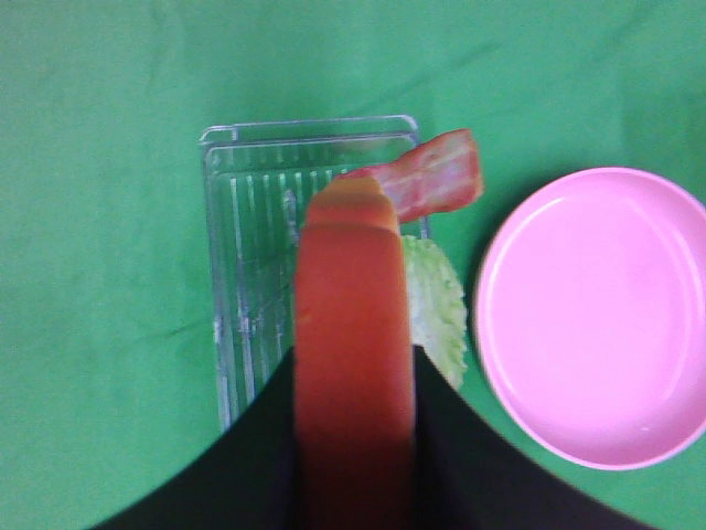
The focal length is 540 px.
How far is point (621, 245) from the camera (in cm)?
41.1
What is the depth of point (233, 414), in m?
0.35
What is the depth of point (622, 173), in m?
0.39
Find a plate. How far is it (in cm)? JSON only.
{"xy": [591, 293], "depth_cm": 40.4}
